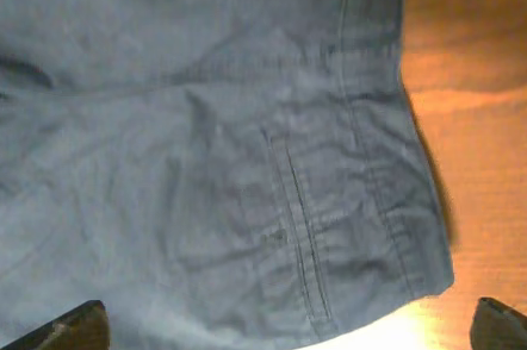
Project the fingertip-to-denim shorts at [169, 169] vector onto the approach axis: how long is it? I need it in inches.
The denim shorts: 8.7 in.
left shift needed to align gripper with the denim shorts?
yes
